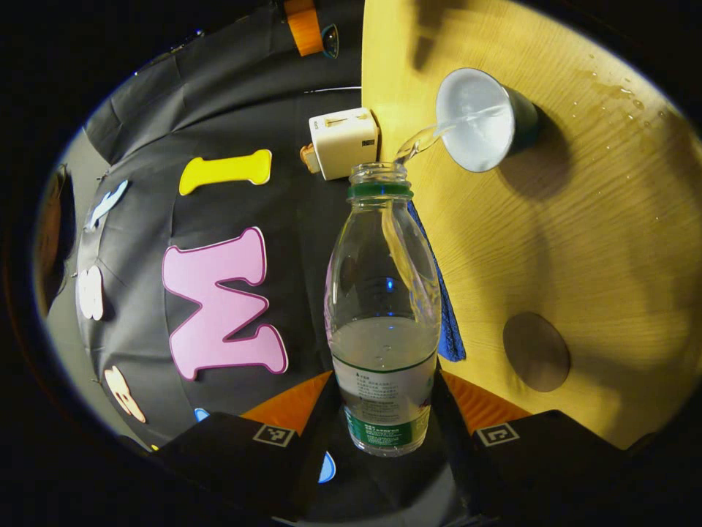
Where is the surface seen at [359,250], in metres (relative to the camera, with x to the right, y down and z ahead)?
(0.003, -0.006, 0.095)

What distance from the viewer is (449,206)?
0.265 metres

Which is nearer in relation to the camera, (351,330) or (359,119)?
(351,330)

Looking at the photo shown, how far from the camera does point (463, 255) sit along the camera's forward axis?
0.856 ft

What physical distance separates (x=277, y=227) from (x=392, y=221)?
479 millimetres

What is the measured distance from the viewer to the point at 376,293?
0.306 feet

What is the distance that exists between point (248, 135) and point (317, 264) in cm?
55.8

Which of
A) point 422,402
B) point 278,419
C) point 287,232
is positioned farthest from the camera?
point 287,232

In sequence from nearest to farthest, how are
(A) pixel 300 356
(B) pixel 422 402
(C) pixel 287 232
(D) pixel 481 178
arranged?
(B) pixel 422 402 < (D) pixel 481 178 < (A) pixel 300 356 < (C) pixel 287 232

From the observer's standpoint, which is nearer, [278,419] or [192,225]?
[278,419]

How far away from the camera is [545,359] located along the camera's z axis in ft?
0.425

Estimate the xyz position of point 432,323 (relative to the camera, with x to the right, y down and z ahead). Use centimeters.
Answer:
(3.7, 3.1, 9.9)

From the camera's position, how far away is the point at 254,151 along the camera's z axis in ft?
1.937

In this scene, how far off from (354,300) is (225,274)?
47.5cm

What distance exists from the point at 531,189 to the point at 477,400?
15.7cm

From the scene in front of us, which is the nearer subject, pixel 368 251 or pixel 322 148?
pixel 368 251

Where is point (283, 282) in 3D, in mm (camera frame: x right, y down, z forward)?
(-146, 46, 487)

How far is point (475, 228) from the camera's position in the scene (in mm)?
218

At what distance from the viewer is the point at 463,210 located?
235 millimetres

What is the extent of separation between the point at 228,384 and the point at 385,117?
28.83 inches

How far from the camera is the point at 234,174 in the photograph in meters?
0.562

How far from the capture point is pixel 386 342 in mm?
93

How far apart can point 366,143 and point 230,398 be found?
713 millimetres
